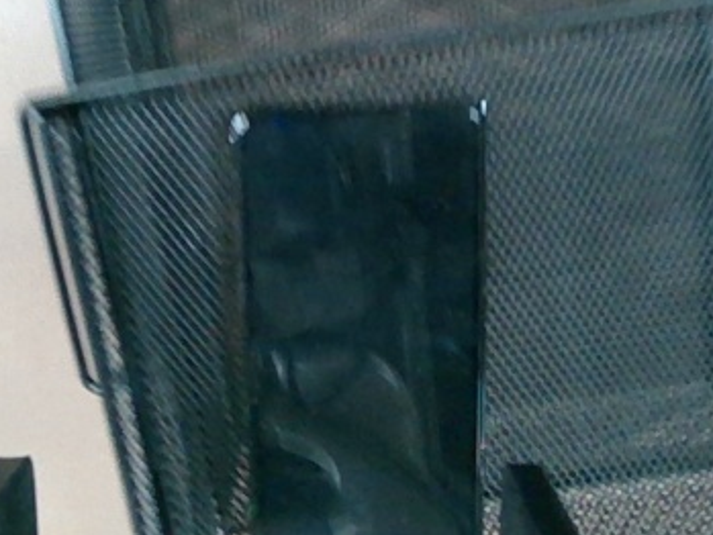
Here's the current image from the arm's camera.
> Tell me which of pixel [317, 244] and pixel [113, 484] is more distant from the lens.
Pixel [113, 484].
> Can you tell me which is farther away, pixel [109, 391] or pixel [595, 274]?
Pixel [595, 274].
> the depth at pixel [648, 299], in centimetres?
37.7 cm.
